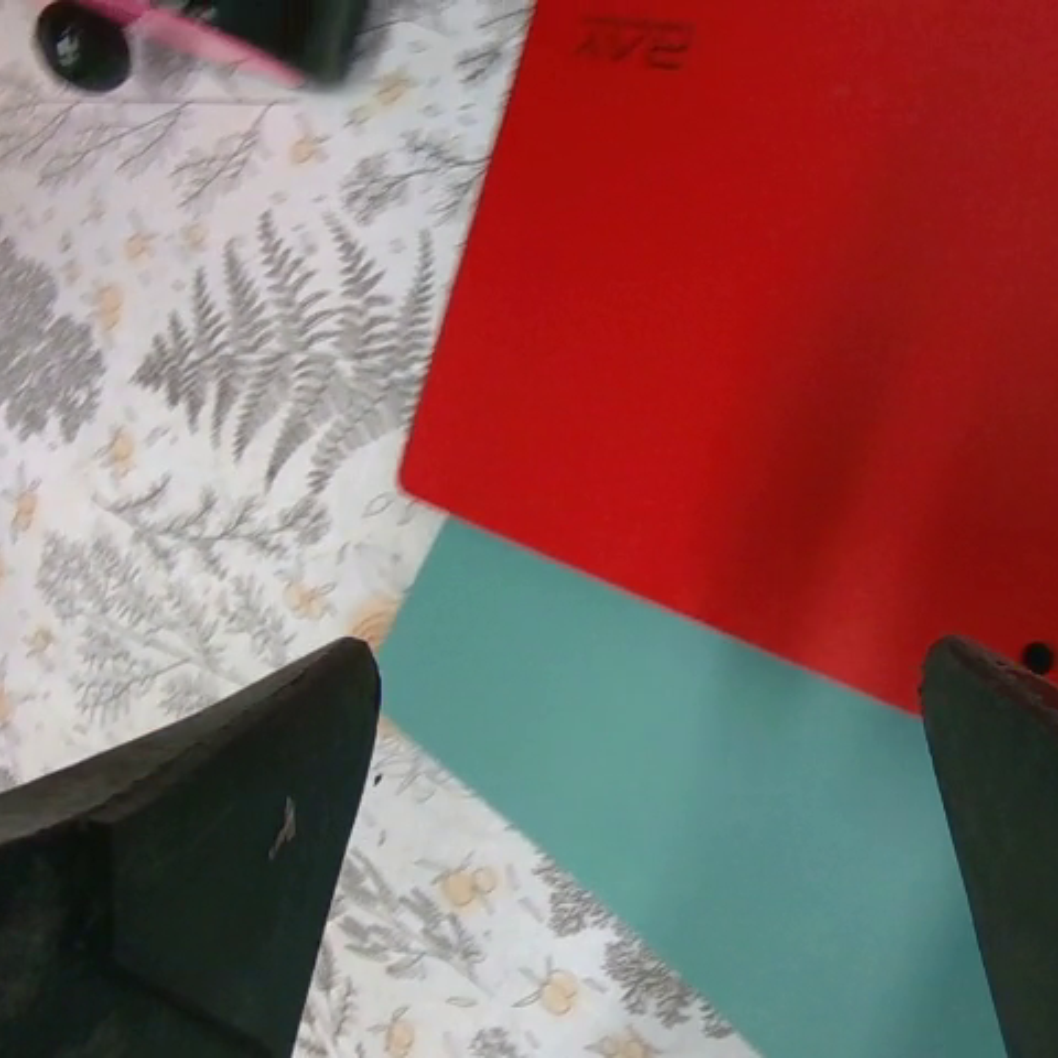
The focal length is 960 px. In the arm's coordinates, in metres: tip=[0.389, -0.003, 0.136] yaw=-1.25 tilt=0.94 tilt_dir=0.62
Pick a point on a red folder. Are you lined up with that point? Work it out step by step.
Red folder: at (907, 263)
Spot straight below the gripper: (807, 611)
Gap right in the image ≈ 0.025 m
Gap up in the image ≈ 0.089 m
Image right, in the arm's axes = (cos(yaw), sin(yaw)) = (cos(-1.25), sin(-1.25)) = (0.315, -0.949)
Image up, in the arm's axes = (-sin(yaw), cos(yaw)) = (0.949, 0.315)
Move = gap right × image right + gap up × image up = 0.025 × (0.315, -0.949) + 0.089 × (0.949, 0.315) = (0.092, 0.004) m
Target = tip + move = (0.389, -0.003) + (0.092, 0.004) = (0.481, 0.001) m
Distance to move = √(0.092² + 0.004²) = 0.092 m
Lined up (within 0.02 m)? 0.092 ≥ 0.02, so no
